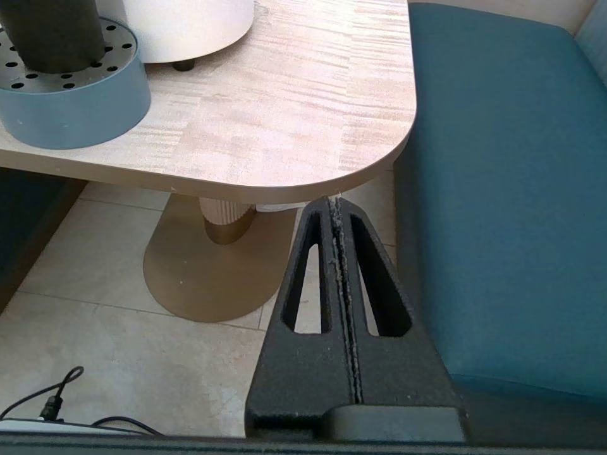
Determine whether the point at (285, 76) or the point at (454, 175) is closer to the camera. The point at (285, 76).
